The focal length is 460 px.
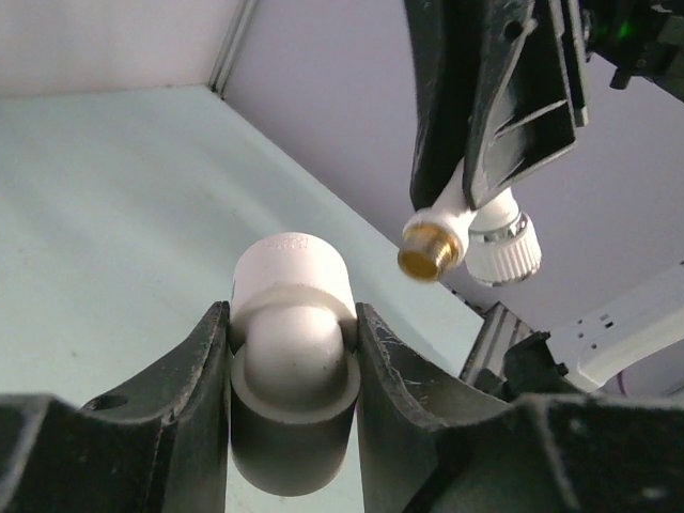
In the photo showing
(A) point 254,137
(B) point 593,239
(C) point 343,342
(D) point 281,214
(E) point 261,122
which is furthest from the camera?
(E) point 261,122

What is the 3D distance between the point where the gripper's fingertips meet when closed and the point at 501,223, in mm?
126

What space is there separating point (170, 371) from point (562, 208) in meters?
0.81

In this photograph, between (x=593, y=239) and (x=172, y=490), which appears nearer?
(x=172, y=490)

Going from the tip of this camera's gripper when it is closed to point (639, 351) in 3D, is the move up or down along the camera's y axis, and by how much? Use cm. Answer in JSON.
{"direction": "down", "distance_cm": 7.5}

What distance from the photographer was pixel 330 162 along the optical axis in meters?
0.94

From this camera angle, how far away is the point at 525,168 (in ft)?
0.72

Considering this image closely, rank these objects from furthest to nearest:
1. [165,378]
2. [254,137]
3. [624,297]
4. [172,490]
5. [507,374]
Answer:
[254,137], [507,374], [624,297], [165,378], [172,490]

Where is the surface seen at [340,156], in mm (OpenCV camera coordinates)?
(-5, -200, 923)

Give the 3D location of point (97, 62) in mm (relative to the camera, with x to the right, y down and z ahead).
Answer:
(-383, -305, 690)

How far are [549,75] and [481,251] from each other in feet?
0.29

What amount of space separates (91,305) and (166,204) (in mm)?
203

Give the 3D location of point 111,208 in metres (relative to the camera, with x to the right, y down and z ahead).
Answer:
(-0.284, -0.059, 0.546)

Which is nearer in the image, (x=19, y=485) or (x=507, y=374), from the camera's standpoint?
(x=19, y=485)

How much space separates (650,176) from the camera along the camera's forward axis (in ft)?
2.35

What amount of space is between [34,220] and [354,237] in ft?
1.57

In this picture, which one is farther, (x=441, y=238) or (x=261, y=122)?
(x=261, y=122)

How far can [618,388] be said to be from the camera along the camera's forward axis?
0.80 m

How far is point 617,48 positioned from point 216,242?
470mm

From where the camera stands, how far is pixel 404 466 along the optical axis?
7.0 cm

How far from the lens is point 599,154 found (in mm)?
734

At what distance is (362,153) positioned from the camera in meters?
0.90

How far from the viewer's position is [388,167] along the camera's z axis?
2.908 feet

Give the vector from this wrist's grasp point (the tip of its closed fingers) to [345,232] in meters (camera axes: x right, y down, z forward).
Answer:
(0.019, -0.059, 0.641)

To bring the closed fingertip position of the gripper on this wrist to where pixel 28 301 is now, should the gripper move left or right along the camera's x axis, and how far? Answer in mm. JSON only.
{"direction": "left", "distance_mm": 281}

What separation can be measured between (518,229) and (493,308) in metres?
0.69

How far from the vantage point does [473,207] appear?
19.9 cm
